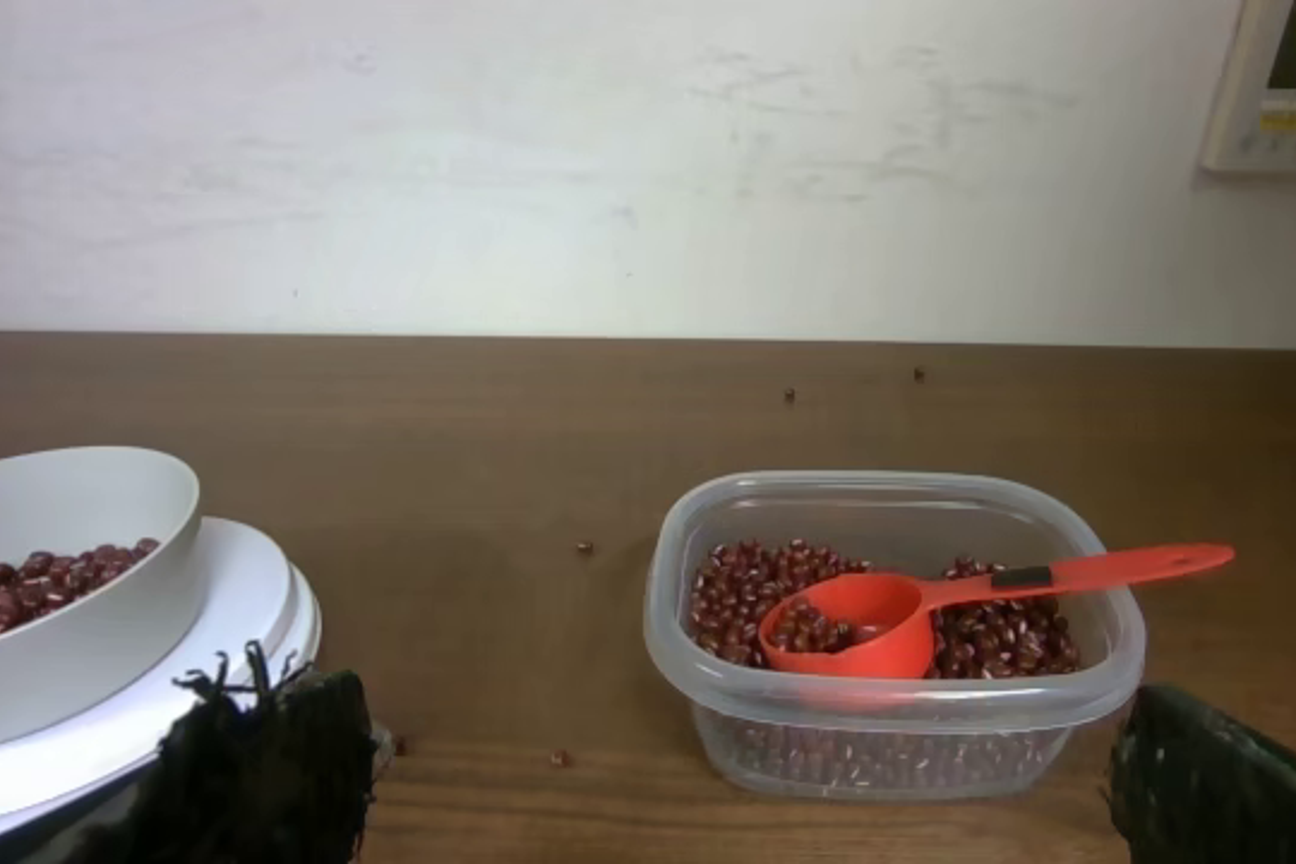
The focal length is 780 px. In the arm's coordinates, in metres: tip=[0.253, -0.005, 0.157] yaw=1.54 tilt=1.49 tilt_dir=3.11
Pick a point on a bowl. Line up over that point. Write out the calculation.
Bowl: pixel (85, 495)
Spot straight below the gripper: below the picture
Offset right in the picture: about -0.264 m
Offset up in the picture: about 0.183 m
Picture right, in the arm's axes = (cos(yaw), sin(yaw)) = (cos(1.54), sin(1.54)) = (0.031, 1.000)
Picture up, in the arm's axes = (-sin(yaw), cos(yaw)) = (-1.000, 0.031)
Move = offset right * picture right + offset up * picture up = -0.264 * (0.031, 1.000) + 0.183 * (-1.000, 0.031) = (-0.191, -0.258) m
Goal = tip + move = (0.253, -0.005) + (-0.191, -0.258) = (0.062, -0.263) m
Distance to move = sqrt((-0.191)^2 + (-0.258)^2) = 0.321 m
Lined up before moving (within 0.02 m)? 0.321 >= 0.02, so no
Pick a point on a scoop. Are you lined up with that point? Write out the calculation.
Scoop: pixel (882, 601)
Spot straight below the gripper: below the picture
Offset right in the picture: about 0.045 m
Offset up in the picture: about 0.149 m
Picture right, in the arm's axes = (cos(yaw), sin(yaw)) = (cos(1.54), sin(1.54)) = (0.031, 1.000)
Picture up, in the arm's axes = (-sin(yaw), cos(yaw)) = (-1.000, 0.031)
Move = offset right * picture right + offset up * picture up = 0.045 * (0.031, 1.000) + 0.149 * (-1.000, 0.031) = (-0.148, 0.050) m
Goal = tip + move = (0.253, -0.005) + (-0.148, 0.050) = (0.105, 0.045) m
Distance to move = sqrt((-0.148)^2 + 0.050^2) = 0.156 m
Lined up (within 0.02 m)? 0.156 >= 0.02, so no
